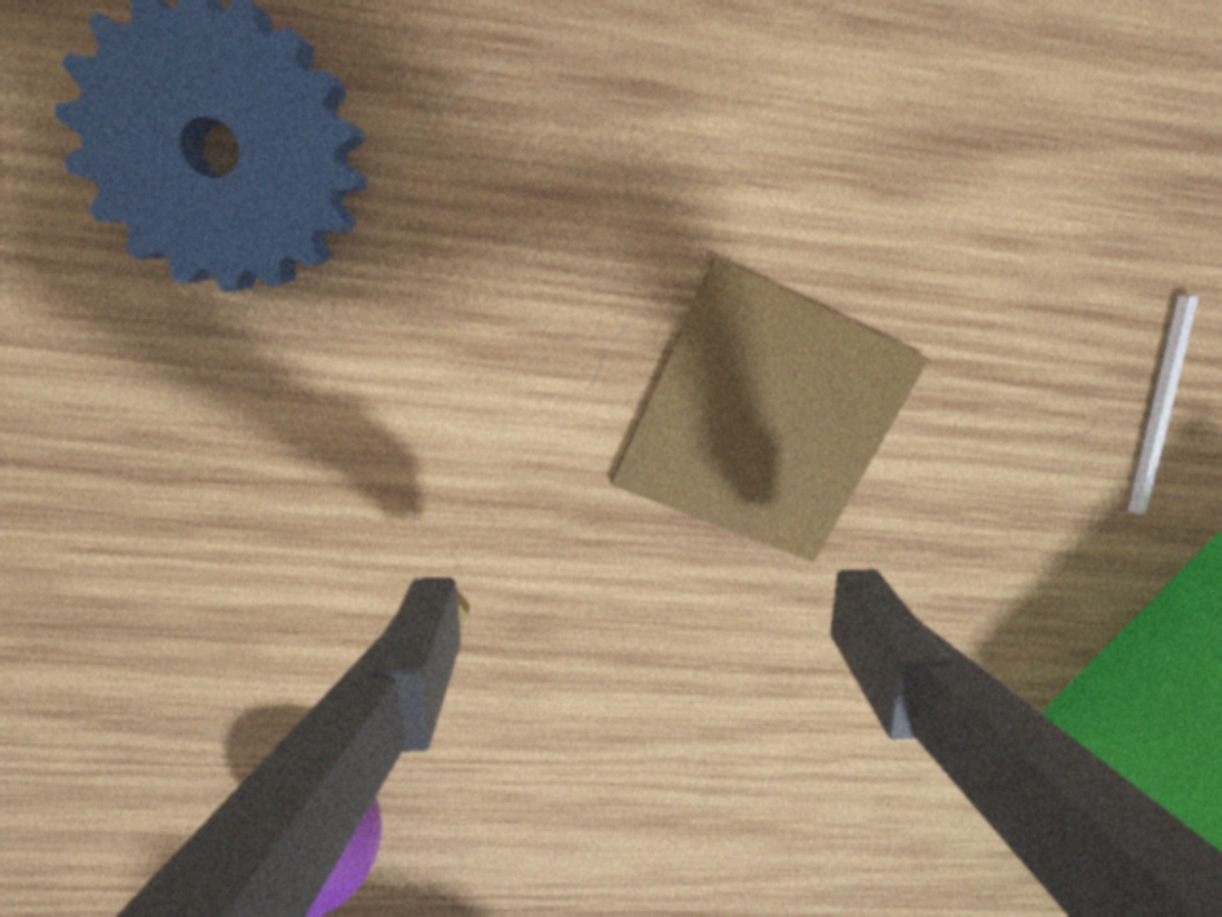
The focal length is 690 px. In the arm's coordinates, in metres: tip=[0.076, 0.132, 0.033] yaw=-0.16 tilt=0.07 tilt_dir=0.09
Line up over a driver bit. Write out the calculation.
Driver bit: pixel (1161, 402)
Going straight down, the gripper lands at: (627, 536)
Gap right in the image: about 0.129 m
Gap up in the image: about 0.031 m
Image right, in the arm's axes = (cos(yaw), sin(yaw)) = (cos(-0.16), sin(-0.16)) = (0.987, -0.159)
Image up, in the arm's axes = (-sin(yaw), cos(yaw)) = (0.159, 0.987)
Move = gap right * image right + gap up * image up = 0.129 * (0.987, -0.159) + 0.031 * (0.159, 0.987) = (0.132, 0.010) m
Goal = tip + move = (0.076, 0.132) + (0.132, 0.010) = (0.208, 0.142) m
Length of the move = sqrt(0.132^2 + 0.010^2) = 0.132 m
Lined up already (within 0.02 m)? 0.132 >= 0.02, so no
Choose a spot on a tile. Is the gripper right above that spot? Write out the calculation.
Tile: pixel (766, 413)
Going straight down, the gripper lands at: (627, 536)
Gap right in the image: about 0.032 m
Gap up in the image: about 0.030 m
Image right, in the arm's axes = (cos(yaw), sin(yaw)) = (cos(-0.16), sin(-0.16)) = (0.987, -0.159)
Image up, in the arm's axes = (-sin(yaw), cos(yaw)) = (0.159, 0.987)
Move = gap right * image right + gap up * image up = 0.032 * (0.987, -0.159) + 0.030 * (0.159, 0.987) = (0.036, 0.025) m
Goal = tip + move = (0.076, 0.132) + (0.036, 0.025) = (0.112, 0.157) m
Length of the move = sqrt(0.036^2 + 0.025^2) = 0.044 m
Lined up (within 0.02 m)? 0.044 >= 0.02, so no
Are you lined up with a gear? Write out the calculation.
Gear: pixel (168, 123)
Going straight down, the gripper lands at: (627, 536)
Gap right in the image: about -0.083 m
Gap up in the image: about 0.090 m
Image right, in the arm's axes = (cos(yaw), sin(yaw)) = (cos(-0.16), sin(-0.16)) = (0.987, -0.159)
Image up, in the arm's axes = (-sin(yaw), cos(yaw)) = (0.159, 0.987)
Move = gap right * image right + gap up * image up = -0.083 * (0.987, -0.159) + 0.090 * (0.159, 0.987) = (-0.068, 0.102) m
Goal = tip + move = (0.076, 0.132) + (-0.068, 0.102) = (0.008, 0.234) m
Length of the move = sqrt((-0.068)^2 + 0.102^2) = 0.123 m
Lined up (within 0.02 m)? 0.123 >= 0.02, so no
